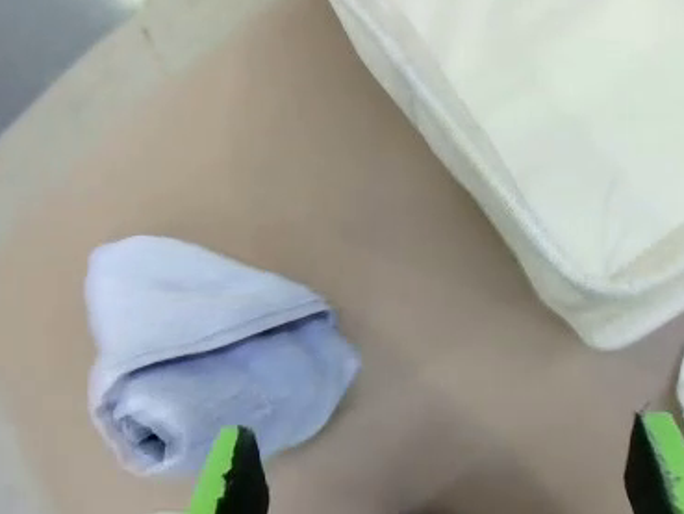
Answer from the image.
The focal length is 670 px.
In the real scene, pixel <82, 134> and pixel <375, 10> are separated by 1546 mm, point to point.
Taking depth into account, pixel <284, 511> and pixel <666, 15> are 380 mm apart.
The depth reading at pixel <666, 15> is 353 mm.
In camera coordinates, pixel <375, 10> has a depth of 303 mm.
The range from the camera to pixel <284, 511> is 389 mm.
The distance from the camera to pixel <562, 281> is 235 mm.
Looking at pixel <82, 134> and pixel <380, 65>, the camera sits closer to pixel <380, 65>.
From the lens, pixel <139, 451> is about 219 mm away.
